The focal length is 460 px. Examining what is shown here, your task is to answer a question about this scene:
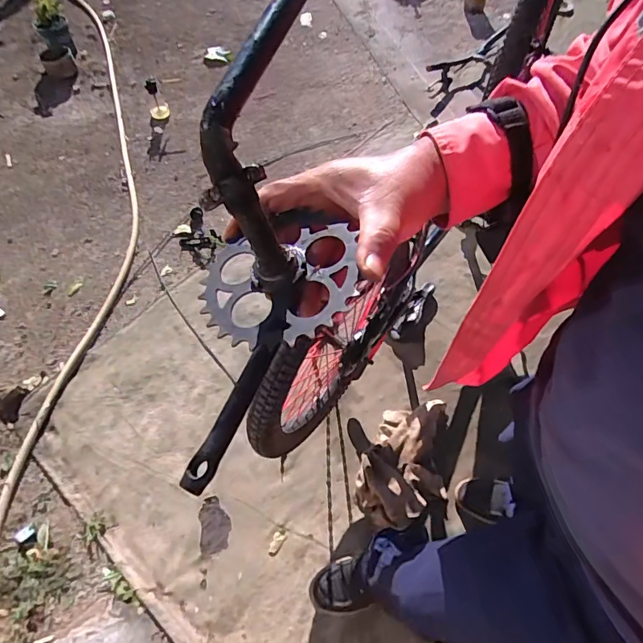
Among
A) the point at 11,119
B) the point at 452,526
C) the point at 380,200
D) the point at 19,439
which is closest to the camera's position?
the point at 380,200

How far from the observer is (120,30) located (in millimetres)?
2289

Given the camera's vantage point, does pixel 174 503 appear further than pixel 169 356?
No

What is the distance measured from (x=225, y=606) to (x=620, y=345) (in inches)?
43.37

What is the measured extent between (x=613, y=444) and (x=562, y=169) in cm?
14.9

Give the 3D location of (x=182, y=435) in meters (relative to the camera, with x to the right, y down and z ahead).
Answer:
(-0.369, 0.302, 1.278)

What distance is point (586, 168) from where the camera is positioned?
0.637 feet

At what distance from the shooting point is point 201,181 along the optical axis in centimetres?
178.1

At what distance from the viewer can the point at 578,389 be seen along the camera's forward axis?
10.94 inches

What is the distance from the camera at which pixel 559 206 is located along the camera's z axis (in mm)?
209

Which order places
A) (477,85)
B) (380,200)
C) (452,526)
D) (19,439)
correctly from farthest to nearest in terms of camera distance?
(477,85) > (19,439) > (452,526) > (380,200)

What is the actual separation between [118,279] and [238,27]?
62.77 inches

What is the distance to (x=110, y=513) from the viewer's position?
119.9 centimetres

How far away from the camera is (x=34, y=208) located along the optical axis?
1778mm

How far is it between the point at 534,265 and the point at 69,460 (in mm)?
1336

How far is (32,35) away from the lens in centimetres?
224.4

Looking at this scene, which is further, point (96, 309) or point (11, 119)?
point (11, 119)

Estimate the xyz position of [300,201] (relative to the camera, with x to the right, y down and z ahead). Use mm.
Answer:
(-15, -85, 325)

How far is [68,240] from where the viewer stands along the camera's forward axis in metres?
1.683

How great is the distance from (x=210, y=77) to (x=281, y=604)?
7.129 feet

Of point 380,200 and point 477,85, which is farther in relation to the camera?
point 477,85

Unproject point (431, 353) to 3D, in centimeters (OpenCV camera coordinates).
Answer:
(32.0, 9.0, 133.8)

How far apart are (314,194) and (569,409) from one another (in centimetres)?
21.9
